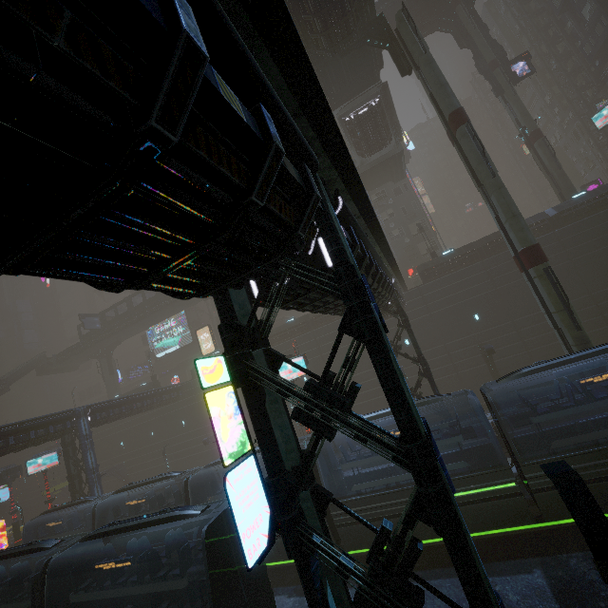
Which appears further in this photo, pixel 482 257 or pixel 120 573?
pixel 482 257

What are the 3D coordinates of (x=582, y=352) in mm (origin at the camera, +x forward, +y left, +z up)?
(12164, -11157, -1958)

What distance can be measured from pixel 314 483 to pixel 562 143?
7835cm

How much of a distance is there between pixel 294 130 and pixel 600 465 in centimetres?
1504

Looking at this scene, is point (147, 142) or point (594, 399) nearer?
point (147, 142)

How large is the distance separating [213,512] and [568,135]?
77.9 metres

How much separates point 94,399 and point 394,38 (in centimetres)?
8067

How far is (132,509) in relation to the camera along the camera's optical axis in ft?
64.6

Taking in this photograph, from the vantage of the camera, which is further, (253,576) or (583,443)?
(583,443)

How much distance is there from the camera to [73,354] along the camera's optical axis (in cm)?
4969

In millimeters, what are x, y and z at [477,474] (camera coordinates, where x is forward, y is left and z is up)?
(12195, -6955, -6841)

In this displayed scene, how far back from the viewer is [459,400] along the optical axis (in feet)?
93.2

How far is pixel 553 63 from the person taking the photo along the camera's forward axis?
51469mm

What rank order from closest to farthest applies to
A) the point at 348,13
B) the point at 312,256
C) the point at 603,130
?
the point at 312,256 < the point at 348,13 < the point at 603,130

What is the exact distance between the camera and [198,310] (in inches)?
2261

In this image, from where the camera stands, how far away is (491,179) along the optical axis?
16.8 meters

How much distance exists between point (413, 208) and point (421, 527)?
38.0 m

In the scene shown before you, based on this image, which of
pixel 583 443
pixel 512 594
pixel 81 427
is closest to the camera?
pixel 512 594

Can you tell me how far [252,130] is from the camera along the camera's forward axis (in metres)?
3.10

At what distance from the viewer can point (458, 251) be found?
29.8 m

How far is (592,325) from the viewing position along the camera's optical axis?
2506 cm

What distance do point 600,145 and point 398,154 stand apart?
39002 mm

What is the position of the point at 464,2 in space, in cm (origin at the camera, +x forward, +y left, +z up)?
(3312, -1744, 3287)
